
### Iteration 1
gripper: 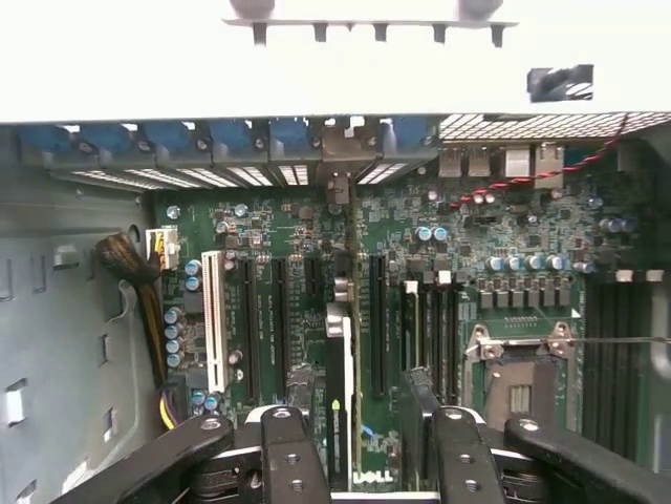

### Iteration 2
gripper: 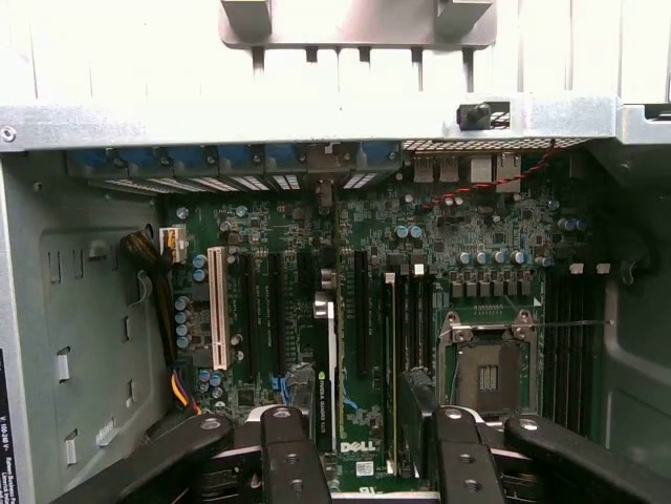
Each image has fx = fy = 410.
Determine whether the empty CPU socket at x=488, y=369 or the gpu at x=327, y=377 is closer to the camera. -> gpu
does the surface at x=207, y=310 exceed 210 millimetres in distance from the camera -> yep
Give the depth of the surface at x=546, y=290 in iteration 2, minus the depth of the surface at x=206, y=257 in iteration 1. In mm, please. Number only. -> 65
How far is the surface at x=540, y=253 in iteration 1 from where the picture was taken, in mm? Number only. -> 268
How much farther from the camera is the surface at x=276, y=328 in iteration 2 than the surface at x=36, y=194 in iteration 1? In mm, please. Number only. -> 146
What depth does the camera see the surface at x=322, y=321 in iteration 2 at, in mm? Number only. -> 233
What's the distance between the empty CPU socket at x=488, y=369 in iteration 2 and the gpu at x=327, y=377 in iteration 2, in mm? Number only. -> 146
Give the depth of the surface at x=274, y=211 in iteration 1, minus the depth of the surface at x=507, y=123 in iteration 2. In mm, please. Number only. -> 107
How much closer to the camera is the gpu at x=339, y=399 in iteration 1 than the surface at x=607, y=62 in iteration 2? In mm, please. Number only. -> 121
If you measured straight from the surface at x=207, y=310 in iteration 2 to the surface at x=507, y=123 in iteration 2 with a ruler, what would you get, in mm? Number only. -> 232
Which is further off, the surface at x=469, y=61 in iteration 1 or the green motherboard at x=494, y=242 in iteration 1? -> green motherboard at x=494, y=242 in iteration 1
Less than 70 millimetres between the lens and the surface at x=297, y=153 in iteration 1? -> nope
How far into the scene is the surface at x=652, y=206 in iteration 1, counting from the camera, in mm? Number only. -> 268
